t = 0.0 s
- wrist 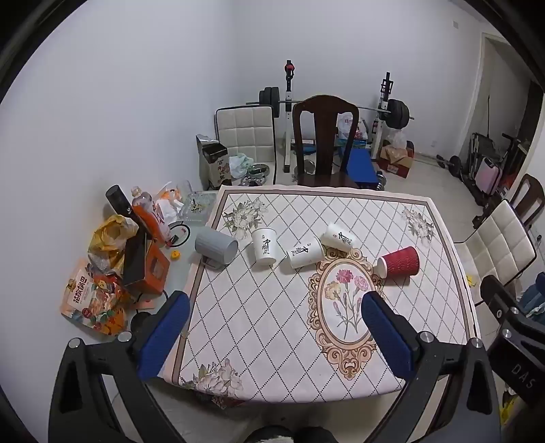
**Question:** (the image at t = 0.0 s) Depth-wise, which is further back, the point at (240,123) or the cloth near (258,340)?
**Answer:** The point at (240,123)

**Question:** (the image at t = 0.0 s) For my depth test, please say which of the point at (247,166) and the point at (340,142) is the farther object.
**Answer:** The point at (340,142)

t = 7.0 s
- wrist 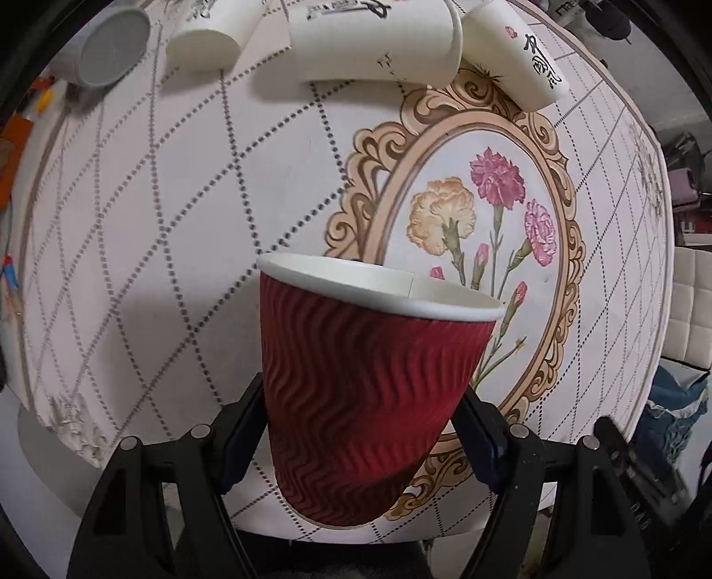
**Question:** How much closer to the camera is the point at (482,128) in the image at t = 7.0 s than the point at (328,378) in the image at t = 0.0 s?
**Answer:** 229 mm

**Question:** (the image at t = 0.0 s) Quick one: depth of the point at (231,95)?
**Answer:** 1550 mm

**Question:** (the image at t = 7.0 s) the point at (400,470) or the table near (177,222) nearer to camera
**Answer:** The point at (400,470)

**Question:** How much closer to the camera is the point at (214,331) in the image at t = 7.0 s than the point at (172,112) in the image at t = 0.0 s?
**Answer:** 630 mm

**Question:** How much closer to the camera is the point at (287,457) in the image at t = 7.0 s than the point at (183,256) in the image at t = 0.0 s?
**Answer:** 537 mm

